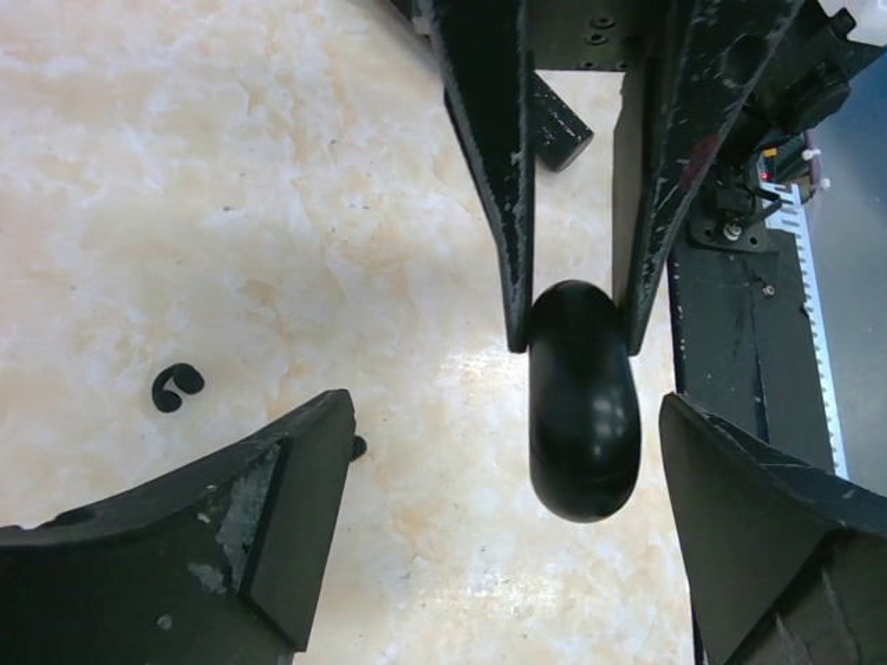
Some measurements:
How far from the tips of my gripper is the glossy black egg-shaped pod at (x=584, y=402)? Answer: about 0.030 metres
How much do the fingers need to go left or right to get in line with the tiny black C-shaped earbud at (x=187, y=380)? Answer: left: 0.168 metres
